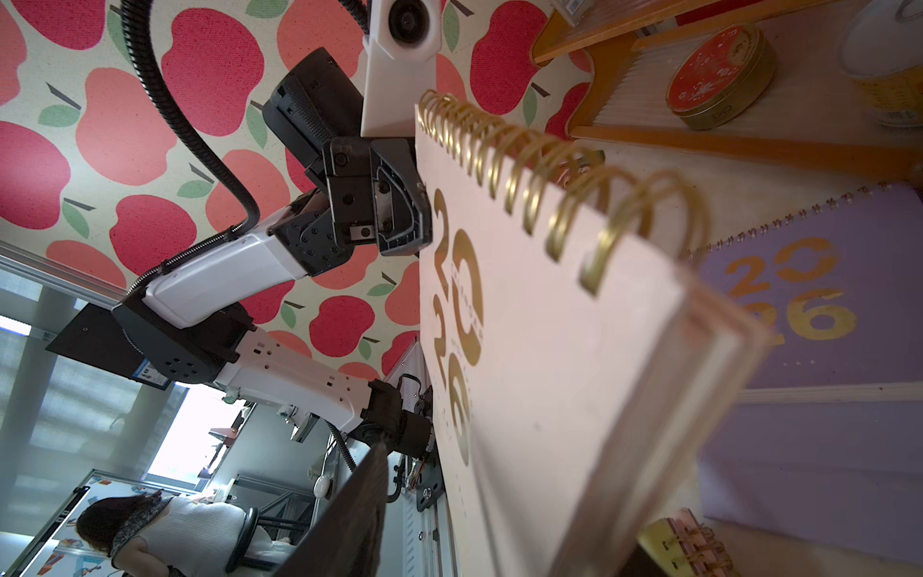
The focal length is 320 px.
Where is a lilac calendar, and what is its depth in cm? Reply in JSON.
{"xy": [825, 271], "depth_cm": 24.3}
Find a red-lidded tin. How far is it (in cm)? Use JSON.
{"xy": [722, 77], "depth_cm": 35.5}
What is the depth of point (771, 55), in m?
0.343
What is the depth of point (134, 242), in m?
0.663
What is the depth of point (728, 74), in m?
0.350
